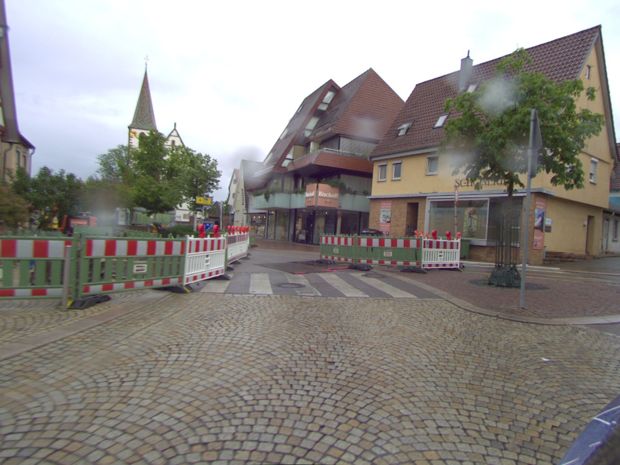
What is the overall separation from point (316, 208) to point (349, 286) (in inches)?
927

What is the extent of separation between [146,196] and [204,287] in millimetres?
26903

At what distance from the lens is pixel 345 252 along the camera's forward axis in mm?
13568

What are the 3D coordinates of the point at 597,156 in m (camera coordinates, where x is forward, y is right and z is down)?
(21.50, 15.67, -4.00)

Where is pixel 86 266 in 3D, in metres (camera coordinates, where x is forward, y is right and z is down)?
(6.36, -3.76, 0.55)

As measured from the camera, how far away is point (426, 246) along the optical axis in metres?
12.5

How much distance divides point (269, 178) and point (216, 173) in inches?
335

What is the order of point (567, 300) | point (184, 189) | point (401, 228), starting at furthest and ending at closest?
1. point (184, 189)
2. point (401, 228)
3. point (567, 300)

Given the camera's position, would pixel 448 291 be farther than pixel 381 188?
No

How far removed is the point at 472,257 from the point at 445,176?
4678mm

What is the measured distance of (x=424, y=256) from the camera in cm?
1254

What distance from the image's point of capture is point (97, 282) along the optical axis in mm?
6546

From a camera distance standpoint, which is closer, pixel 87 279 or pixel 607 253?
pixel 87 279

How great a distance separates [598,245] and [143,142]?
45536 millimetres

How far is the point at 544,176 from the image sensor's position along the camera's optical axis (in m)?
18.4

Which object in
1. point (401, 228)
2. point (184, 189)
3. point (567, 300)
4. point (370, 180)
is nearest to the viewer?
point (567, 300)

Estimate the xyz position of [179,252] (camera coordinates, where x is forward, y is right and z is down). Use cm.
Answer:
(746, -256, 38)

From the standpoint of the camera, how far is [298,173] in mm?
34363

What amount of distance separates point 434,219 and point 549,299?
15182 mm

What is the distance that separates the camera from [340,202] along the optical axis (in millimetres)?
29563

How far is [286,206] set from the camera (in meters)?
33.6

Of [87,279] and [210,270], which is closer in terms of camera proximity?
[87,279]

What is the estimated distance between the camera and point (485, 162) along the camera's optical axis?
10.1 m
